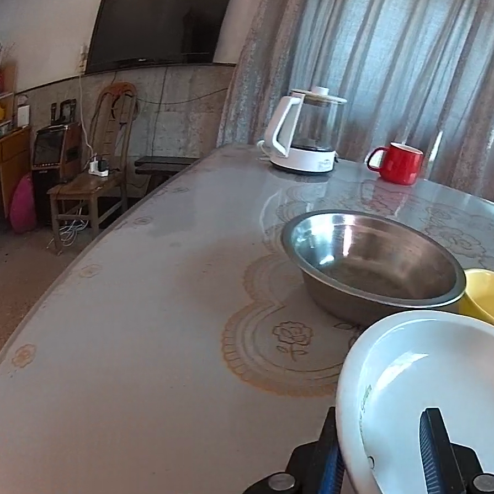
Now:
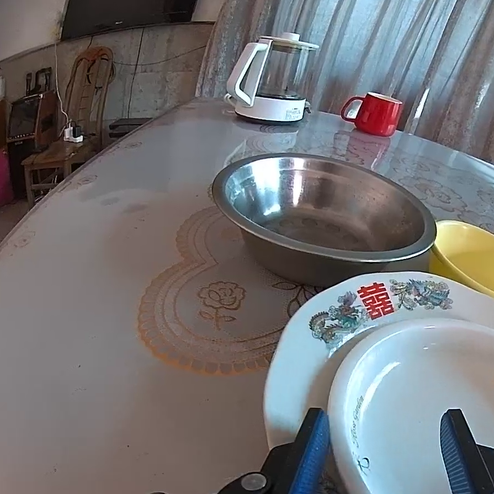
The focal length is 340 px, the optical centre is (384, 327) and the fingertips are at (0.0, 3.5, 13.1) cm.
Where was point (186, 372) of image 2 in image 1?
[272, 395]
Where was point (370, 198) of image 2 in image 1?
[408, 251]
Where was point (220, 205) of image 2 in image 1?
[287, 255]
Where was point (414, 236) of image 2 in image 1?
[447, 285]
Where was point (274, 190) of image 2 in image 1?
[328, 242]
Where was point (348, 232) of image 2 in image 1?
[389, 280]
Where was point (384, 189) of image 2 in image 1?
[420, 243]
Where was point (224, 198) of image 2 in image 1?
[291, 249]
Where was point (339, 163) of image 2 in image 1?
[382, 220]
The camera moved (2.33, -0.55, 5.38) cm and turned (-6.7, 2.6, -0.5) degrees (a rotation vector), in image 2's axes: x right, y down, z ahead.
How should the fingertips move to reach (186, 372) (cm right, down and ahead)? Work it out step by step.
In image 1: (272, 395)
Lens distortion: too large to triangulate
Depth by eye ≈ 16.2 cm
Right of the camera ≈ -10.8 cm
Down from the camera ≈ 2.5 cm
From the fingertips = (right, down, depth) − fingertips = (-10.8, 2.5, 16.2) − (0.0, 3.5, 13.1) = (-10.8, -1.0, 3.1) cm
Between the fingers? no
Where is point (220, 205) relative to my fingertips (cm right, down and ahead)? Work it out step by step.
In image 1: (287, 255)
Lens distortion: too large to triangulate
Depth by eye ≈ 18.8 cm
Right of the camera ≈ -10.4 cm
Down from the camera ≈ -7.8 cm
From the fingertips = (right, down, depth) − fingertips = (-10.4, -7.8, 18.8) − (0.0, 3.5, 13.1) = (-10.4, -11.3, 5.7) cm
Between the fingers? no
